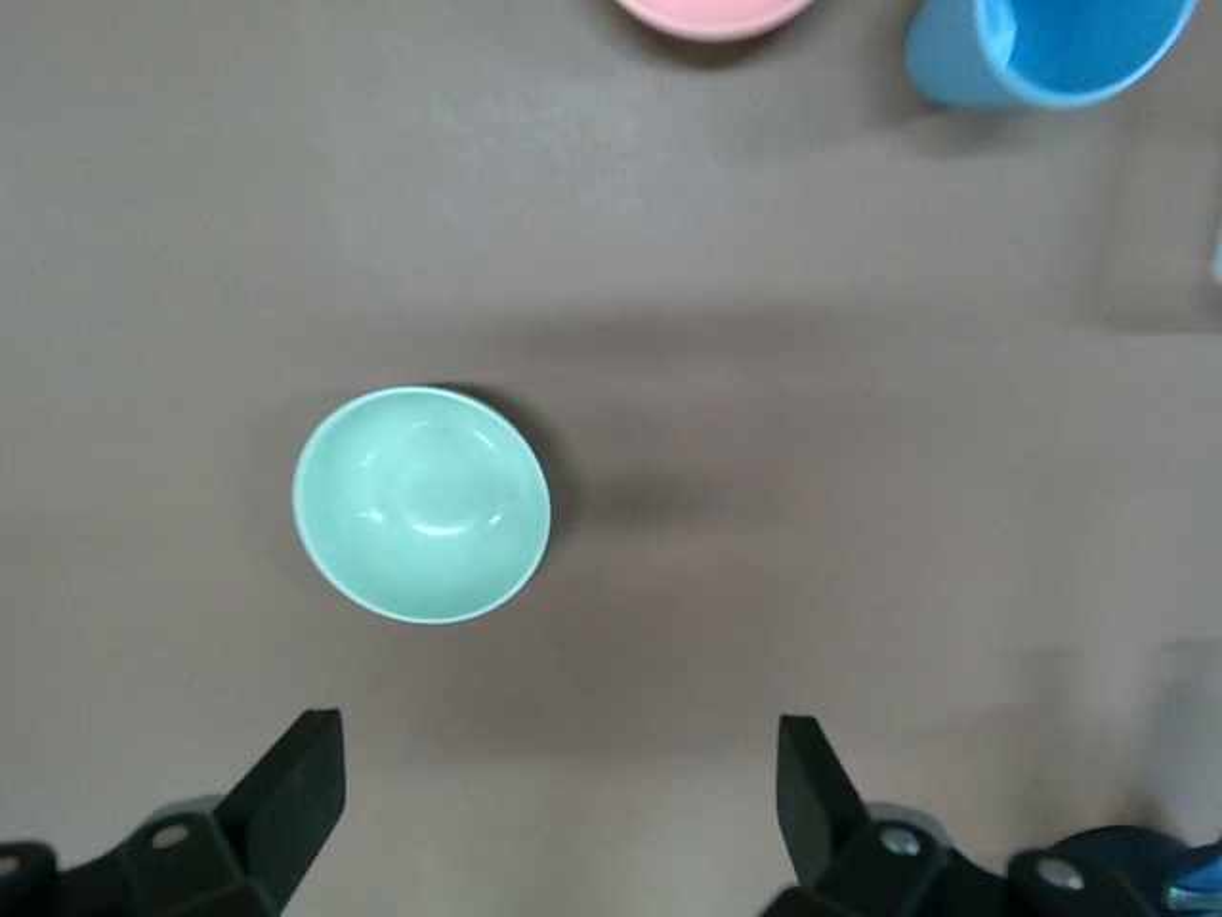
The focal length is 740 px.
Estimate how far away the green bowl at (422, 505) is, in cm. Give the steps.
True size ≈ 13.6 cm
Edge pixels: (294, 506), (548, 506)
Apparent size = 548 − 294 = 254 px
Depth = focal length × true size ÷ apparent size = 740 × 13.6 ÷ 254 = 39.6 cm
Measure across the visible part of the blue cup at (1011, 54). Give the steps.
True size ≈ 11.2 cm
Edge pixels: (905, 54), (1163, 54)
Apparent size = 1163 − 905 = 258 px
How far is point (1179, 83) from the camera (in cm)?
37.8
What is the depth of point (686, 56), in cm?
37.2
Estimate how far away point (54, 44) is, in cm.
36.8
